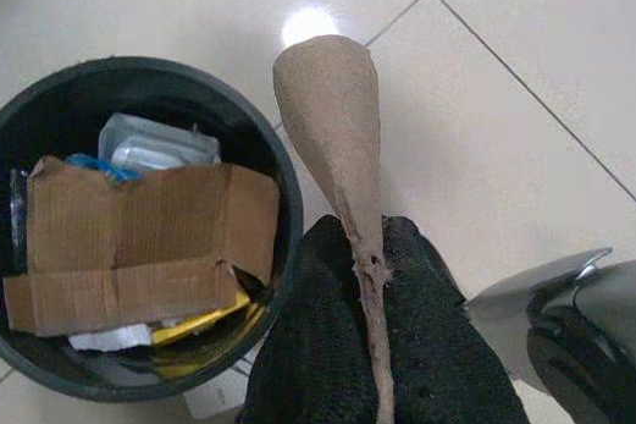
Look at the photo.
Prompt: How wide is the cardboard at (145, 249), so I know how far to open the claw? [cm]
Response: Around 11.6 cm.

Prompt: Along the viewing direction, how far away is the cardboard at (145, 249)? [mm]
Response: Around 390 mm.

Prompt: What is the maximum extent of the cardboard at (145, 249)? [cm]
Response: Around 18.7 cm.

